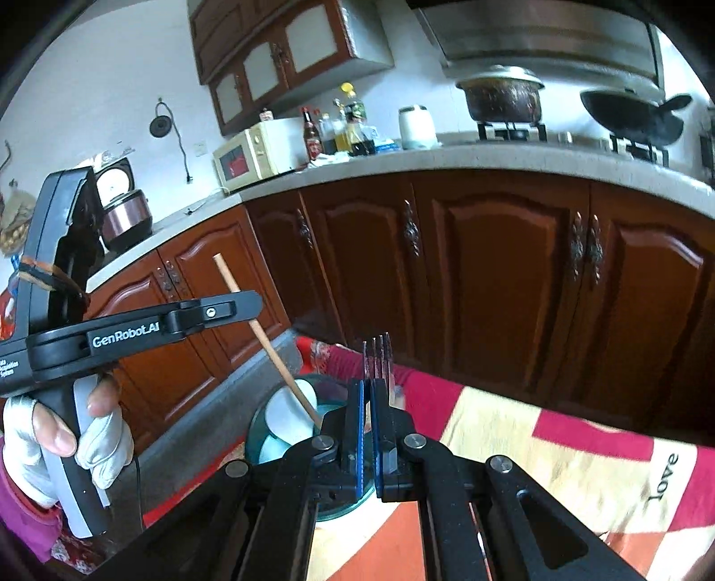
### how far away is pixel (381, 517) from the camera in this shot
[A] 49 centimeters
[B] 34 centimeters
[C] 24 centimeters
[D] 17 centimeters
[C]

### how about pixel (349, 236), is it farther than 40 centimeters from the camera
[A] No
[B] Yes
[B]

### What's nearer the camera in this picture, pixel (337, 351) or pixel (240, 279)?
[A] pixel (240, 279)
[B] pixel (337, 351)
[B]

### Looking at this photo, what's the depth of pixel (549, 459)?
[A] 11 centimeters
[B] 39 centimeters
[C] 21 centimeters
[C]

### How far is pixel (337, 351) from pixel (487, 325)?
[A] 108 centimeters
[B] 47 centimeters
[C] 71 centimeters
[B]

